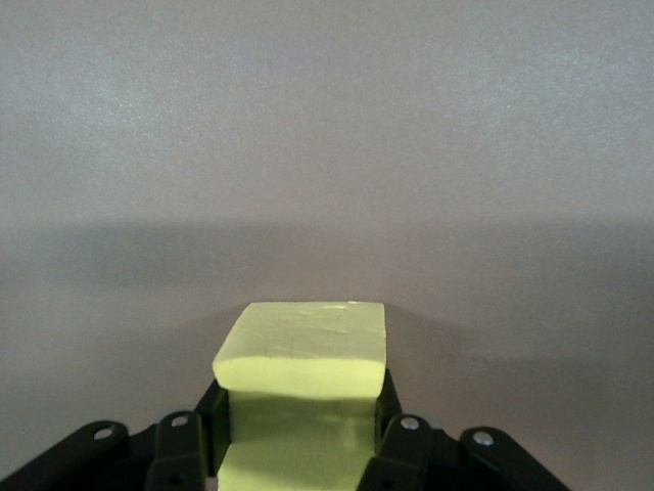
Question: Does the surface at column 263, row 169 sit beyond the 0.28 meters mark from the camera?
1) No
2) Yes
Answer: 1

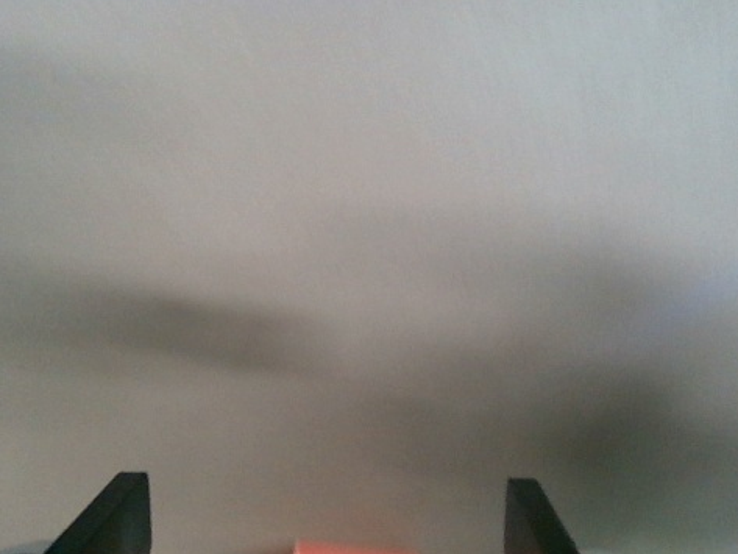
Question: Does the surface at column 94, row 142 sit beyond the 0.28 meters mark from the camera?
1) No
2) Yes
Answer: 1

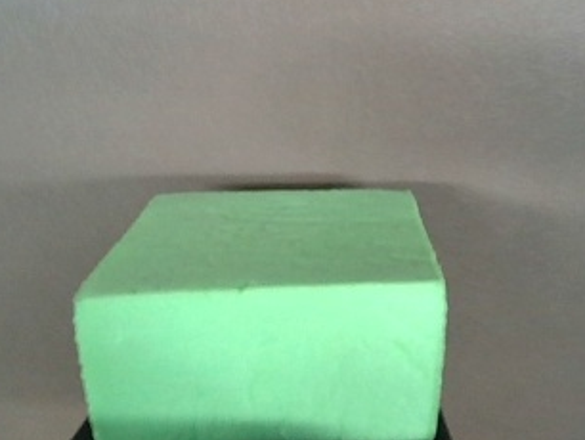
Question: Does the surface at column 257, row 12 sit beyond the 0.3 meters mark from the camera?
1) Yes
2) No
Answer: 2

